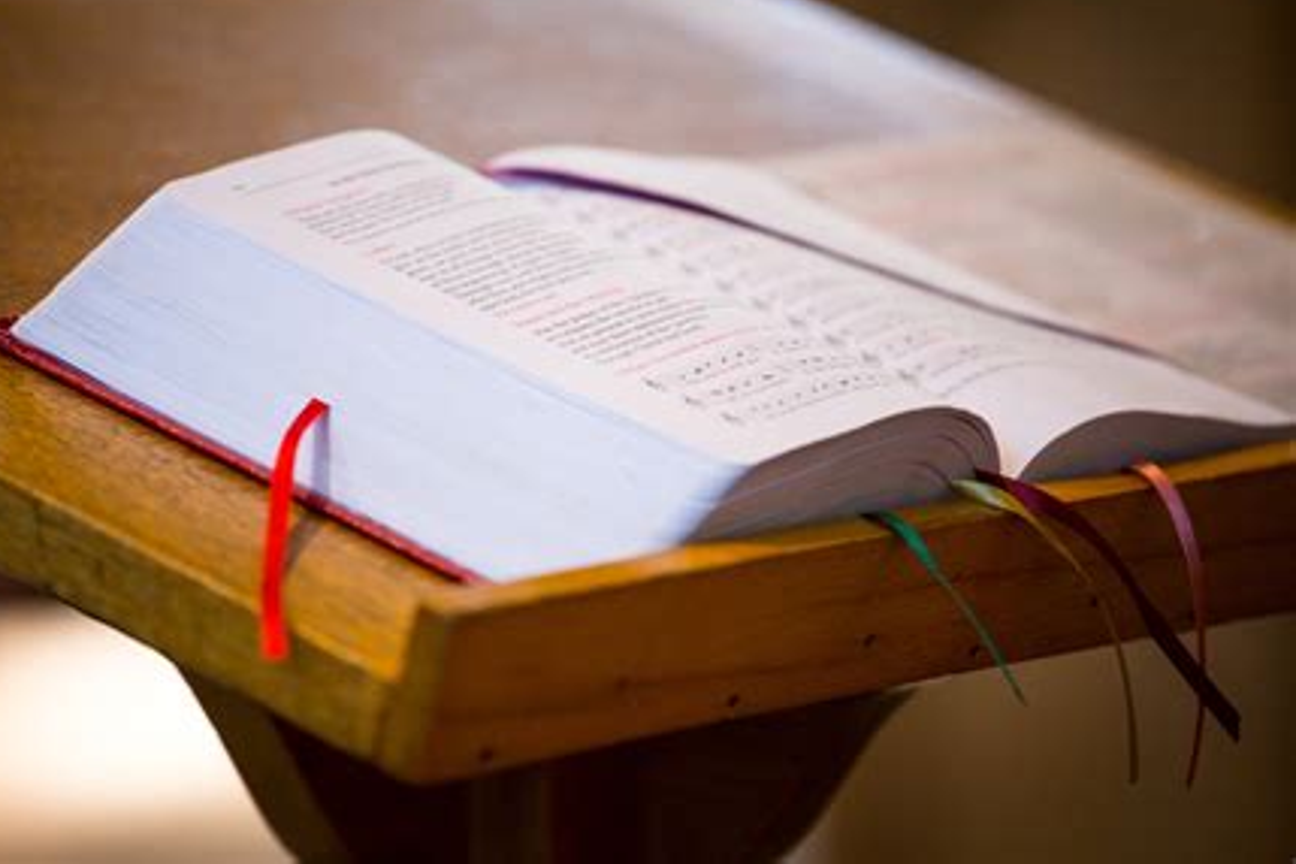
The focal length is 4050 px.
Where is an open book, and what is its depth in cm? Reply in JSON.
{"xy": [587, 351], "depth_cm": 126.0}
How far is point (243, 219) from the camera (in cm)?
131.2
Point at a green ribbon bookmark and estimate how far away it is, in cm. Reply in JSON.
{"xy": [947, 587], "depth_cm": 125.5}
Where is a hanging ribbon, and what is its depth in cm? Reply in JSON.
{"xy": [1191, 581], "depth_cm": 132.5}
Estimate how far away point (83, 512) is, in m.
1.225
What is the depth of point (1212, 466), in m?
1.362
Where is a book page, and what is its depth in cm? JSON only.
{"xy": [548, 297], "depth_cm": 129.4}
